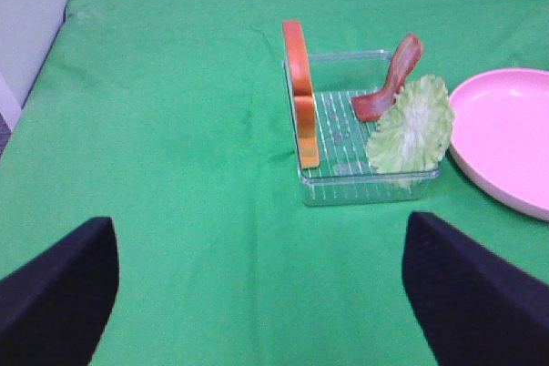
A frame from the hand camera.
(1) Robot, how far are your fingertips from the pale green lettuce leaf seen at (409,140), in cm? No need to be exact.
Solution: 38
